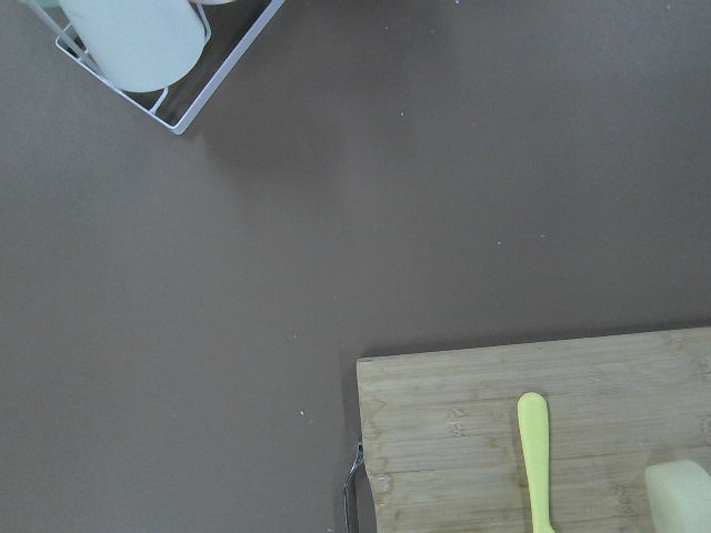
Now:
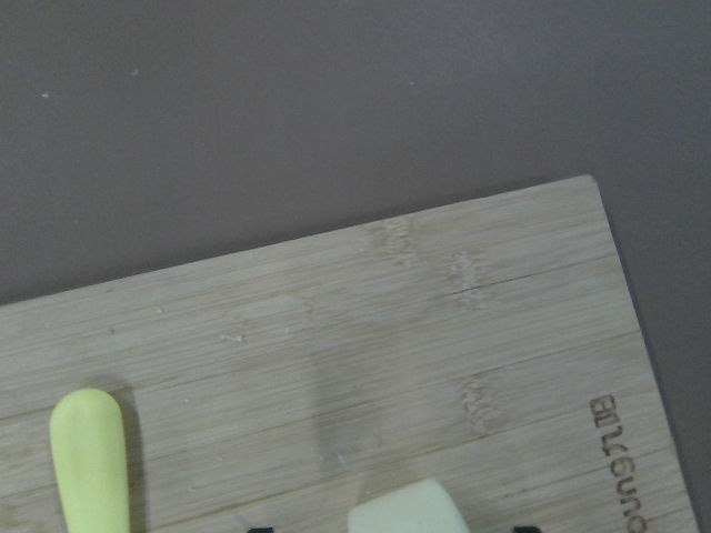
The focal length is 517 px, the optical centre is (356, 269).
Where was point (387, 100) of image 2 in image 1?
[670, 265]
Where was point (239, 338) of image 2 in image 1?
[597, 379]
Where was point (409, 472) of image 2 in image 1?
[671, 455]
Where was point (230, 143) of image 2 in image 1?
[588, 278]
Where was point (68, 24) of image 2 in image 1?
[513, 208]
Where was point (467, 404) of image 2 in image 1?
[703, 428]
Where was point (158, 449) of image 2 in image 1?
[558, 424]
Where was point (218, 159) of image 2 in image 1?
[582, 286]
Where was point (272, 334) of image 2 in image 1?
[613, 380]
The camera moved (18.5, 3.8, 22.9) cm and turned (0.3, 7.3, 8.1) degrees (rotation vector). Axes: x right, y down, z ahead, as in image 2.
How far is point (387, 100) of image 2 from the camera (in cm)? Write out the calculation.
Same point in image 1: (670, 265)
Lens distortion: small
With the camera's turn undone = (670, 265) rotated by (-0.3, -7.3, -8.1) degrees = (583, 231)
Parallax in x = 583 - 387 = 196 px
Pixels from centre = 583 - 356 = 227 px
Depth = (focal length * move right - pixels from centre * move ahead) / parallax = (517 * 18.5 - 227 * 22.9) / 196 = (9564.5 - 5198.3) / 196 = 4366.2 / 196 = 22.3 cm
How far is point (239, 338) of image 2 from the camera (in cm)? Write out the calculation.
Same point in image 1: (597, 379)
Lens distortion: small
With the camera's turn undone = (597, 379) rotated by (-0.3, -7.3, -8.1) degrees = (534, 347)
Parallax in x = 534 - 239 = 295 px
Pixels from centre = 534 - 356 = 178 px
Depth = (focal length * move right - pixels from centre * move ahead) / parallax = (517 * 18.5 - 178 * 22.9) / 295 = (9564.5 - 4076.2) / 295 = 5488.3 / 295 = 18.6 cm
